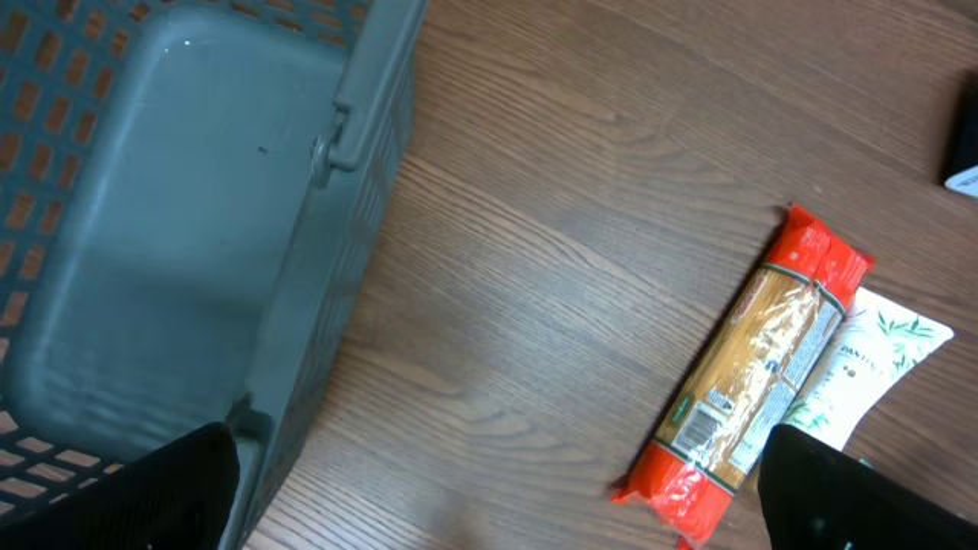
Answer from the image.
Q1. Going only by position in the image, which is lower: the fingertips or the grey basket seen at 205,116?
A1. In the image, the fingertips appear lower than the grey basket seen at 205,116.

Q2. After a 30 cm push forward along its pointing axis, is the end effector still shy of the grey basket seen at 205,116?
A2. Yes

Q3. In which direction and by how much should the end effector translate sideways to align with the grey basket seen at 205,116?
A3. 0.242 m left, approximately.

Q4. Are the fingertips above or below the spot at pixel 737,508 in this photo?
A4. The fingertips appear above the spot at pixel 737,508 in the photo.

